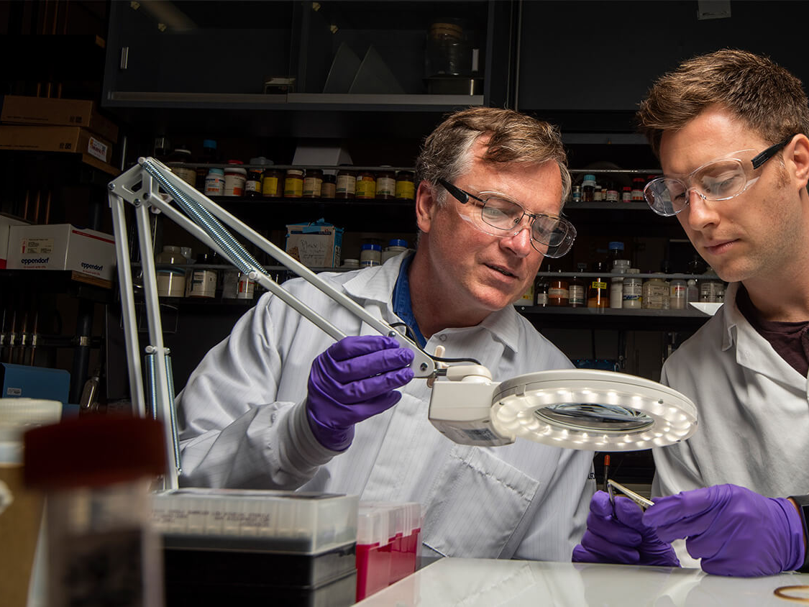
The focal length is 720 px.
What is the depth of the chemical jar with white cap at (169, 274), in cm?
307.2
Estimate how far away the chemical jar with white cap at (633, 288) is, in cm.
294.1
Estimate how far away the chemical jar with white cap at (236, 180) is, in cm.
313.9
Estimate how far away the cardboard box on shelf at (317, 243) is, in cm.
308.4
